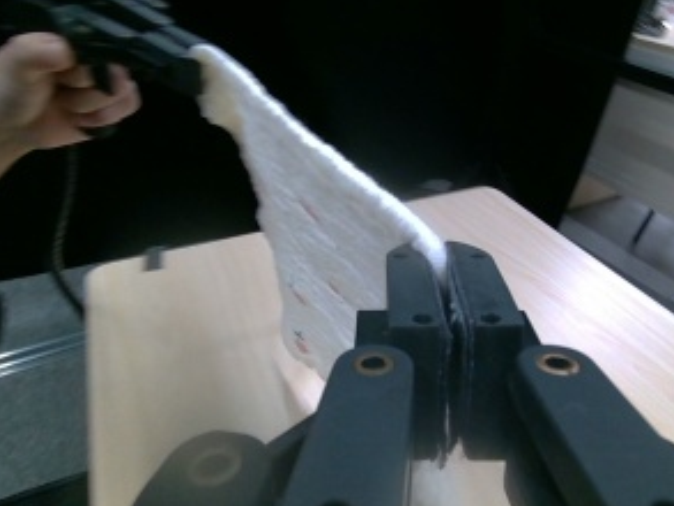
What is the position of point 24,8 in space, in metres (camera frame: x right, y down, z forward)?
(-0.173, -0.136, 0.296)

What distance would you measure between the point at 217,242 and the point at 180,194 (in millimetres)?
673

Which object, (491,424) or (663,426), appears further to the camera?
(663,426)

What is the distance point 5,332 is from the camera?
1.540 meters

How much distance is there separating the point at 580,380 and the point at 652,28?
1864 millimetres

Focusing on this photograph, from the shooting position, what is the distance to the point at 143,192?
4.194 ft

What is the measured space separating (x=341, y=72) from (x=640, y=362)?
0.937m

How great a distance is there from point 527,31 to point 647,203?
729 millimetres

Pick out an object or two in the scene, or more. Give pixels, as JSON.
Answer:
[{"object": "towel", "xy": [318, 224]}]

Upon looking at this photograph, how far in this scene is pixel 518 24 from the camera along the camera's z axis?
1.226 meters

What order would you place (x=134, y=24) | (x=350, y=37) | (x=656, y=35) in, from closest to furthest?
(x=134, y=24), (x=350, y=37), (x=656, y=35)

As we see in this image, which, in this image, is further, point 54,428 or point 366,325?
point 54,428

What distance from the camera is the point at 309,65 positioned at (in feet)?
3.799

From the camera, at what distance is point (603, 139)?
1.625m

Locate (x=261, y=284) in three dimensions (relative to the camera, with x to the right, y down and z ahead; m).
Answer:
(-0.087, 0.037, 0.602)

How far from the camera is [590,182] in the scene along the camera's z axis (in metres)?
1.964

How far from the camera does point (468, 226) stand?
0.705 meters

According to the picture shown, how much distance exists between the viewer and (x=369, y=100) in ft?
4.063
